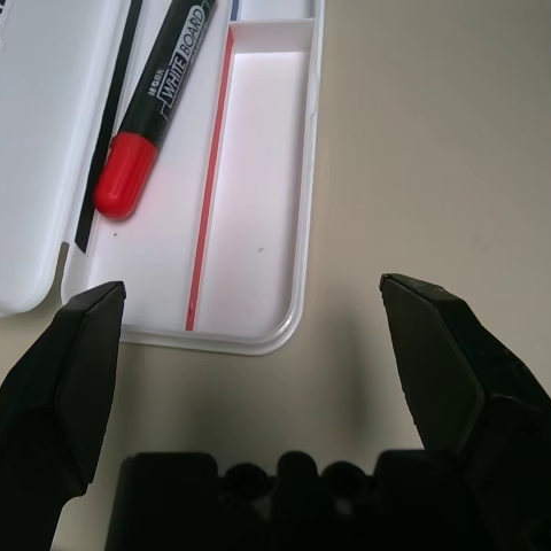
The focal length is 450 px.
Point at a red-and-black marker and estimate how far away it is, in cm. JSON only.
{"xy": [138, 142], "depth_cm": 17.6}
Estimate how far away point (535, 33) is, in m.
0.20
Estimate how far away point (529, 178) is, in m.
0.18
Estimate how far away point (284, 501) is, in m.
0.06
